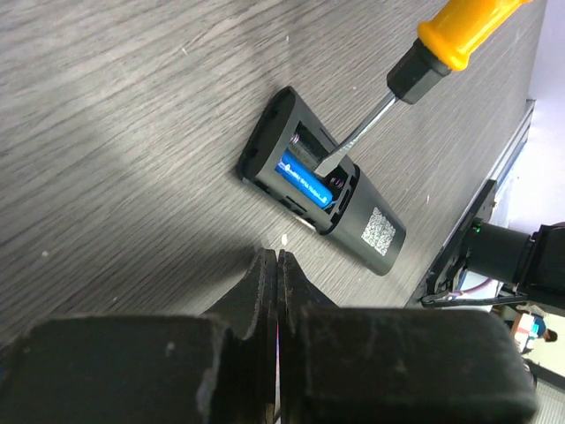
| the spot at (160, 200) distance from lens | 0.11 m. |
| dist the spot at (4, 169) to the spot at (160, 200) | 0.04 m. |
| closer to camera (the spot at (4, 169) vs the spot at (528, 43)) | The spot at (4, 169). |
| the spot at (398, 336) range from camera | 0.03 m. |
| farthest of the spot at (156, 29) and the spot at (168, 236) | The spot at (168, 236). |
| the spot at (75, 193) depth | 0.09 m. |
